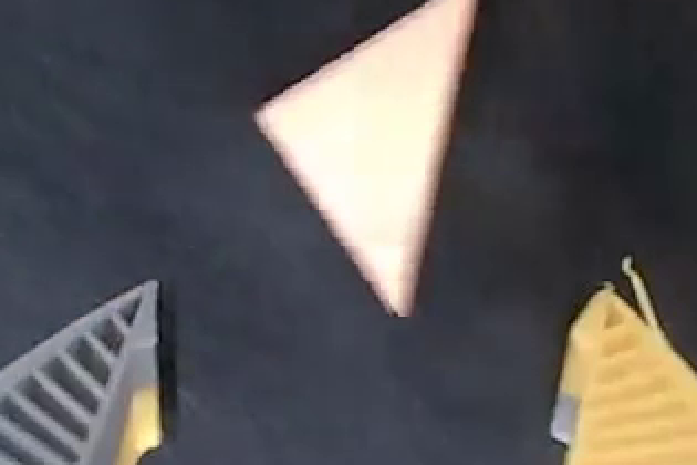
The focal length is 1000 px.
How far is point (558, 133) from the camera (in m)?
0.136
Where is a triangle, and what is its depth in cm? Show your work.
Pixel: (370, 142)
Opposite edges: (264, 105), (445, 145)
Apparent size = √((445 − 264)² + (145 − 105)²) = 185 px
Physical size ≈ 2.6 cm
Depth = focal length × physical size ÷ apparent size = 1000 × 2.6 ÷ 185 = 14.1 cm
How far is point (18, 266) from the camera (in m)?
0.163
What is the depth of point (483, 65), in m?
0.136
